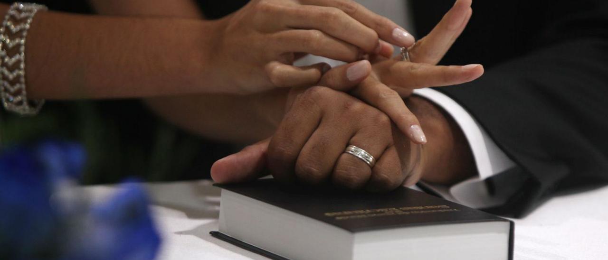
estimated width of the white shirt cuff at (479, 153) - 58 millimetres
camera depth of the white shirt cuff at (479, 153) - 664 millimetres
